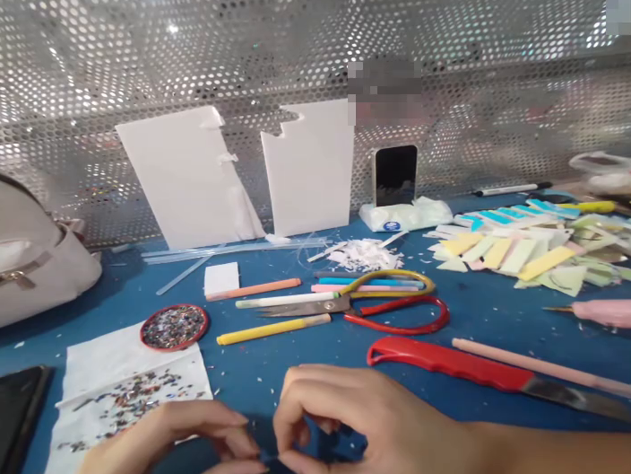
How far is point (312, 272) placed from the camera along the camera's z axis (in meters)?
0.382

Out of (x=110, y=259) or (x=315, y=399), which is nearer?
(x=315, y=399)

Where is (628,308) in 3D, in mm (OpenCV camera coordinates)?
(269, 83, 289)

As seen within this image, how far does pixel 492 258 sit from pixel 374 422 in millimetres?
301

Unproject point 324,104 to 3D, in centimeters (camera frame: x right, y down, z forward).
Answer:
(1.0, -24.2, 39.1)

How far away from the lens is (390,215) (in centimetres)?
48.3

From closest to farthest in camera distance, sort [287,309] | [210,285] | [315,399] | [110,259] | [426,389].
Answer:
1. [315,399]
2. [426,389]
3. [287,309]
4. [210,285]
5. [110,259]

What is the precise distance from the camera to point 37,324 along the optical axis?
298mm

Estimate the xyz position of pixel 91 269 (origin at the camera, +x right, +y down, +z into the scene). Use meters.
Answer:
(-0.335, 0.066, 0.371)

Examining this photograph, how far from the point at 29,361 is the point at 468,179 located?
76.9 cm

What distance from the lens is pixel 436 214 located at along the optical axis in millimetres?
487

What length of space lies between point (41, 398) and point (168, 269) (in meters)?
0.224

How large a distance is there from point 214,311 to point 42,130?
387 millimetres

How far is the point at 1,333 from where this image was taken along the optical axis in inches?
11.09

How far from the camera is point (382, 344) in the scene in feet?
0.908

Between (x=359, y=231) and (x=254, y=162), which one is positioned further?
(x=359, y=231)

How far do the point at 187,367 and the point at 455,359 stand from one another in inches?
9.61

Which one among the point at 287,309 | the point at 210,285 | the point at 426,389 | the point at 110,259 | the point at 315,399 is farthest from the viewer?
the point at 110,259

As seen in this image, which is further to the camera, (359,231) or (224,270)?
(359,231)

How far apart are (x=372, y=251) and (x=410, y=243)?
7.3 centimetres

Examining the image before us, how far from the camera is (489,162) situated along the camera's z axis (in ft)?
2.073

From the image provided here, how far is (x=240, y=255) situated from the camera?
0.423m

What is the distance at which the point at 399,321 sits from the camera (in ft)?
1.025
